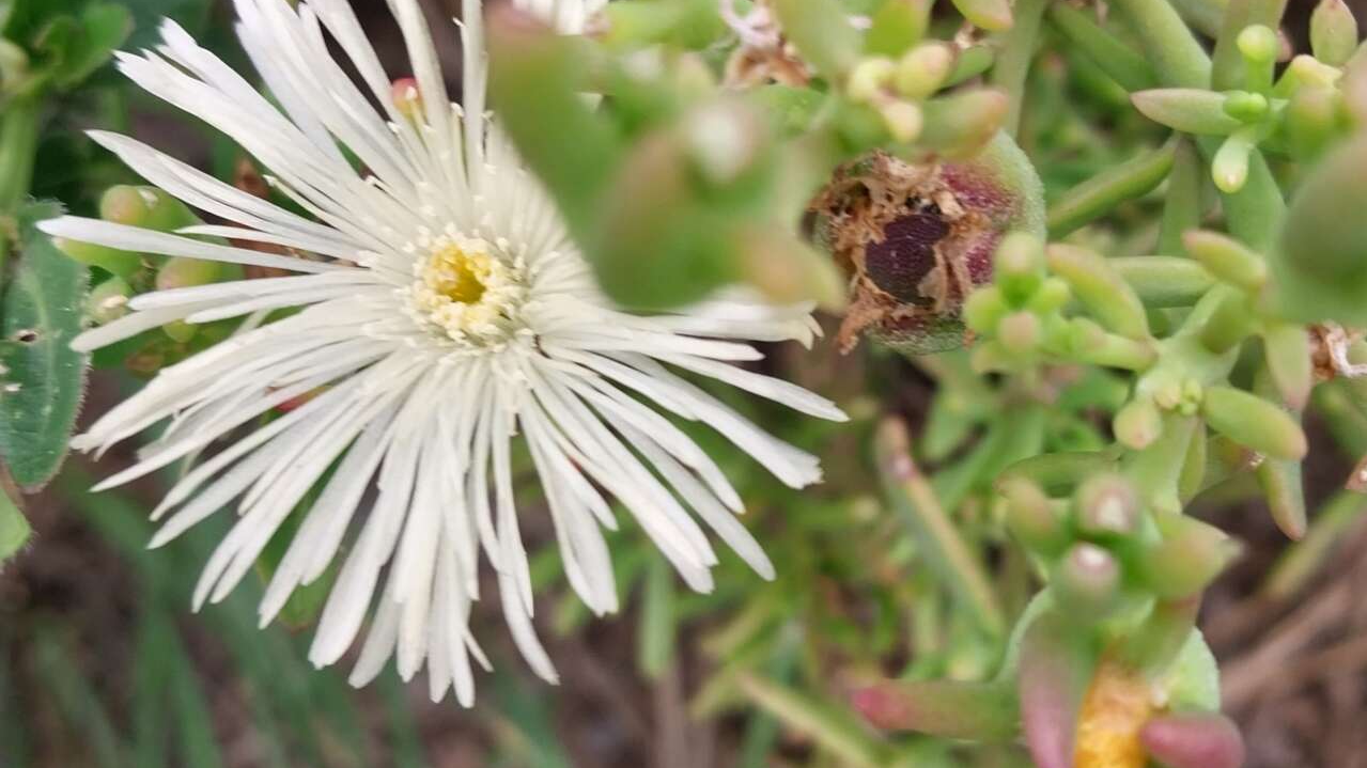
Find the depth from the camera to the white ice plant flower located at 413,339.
around 16.5 cm
